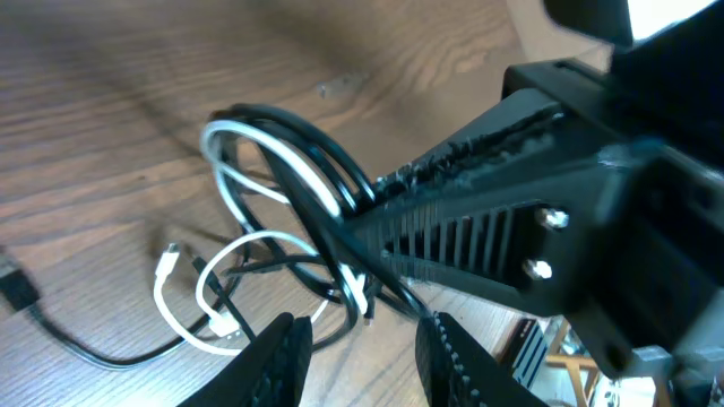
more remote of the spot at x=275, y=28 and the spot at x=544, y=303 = the spot at x=275, y=28
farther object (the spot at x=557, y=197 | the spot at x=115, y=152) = the spot at x=115, y=152
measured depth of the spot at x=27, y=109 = 9 inches
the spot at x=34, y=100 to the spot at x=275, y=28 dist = 8 inches
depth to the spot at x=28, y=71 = 9 inches
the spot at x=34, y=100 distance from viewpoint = 9 inches
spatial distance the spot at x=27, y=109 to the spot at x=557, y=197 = 12 inches
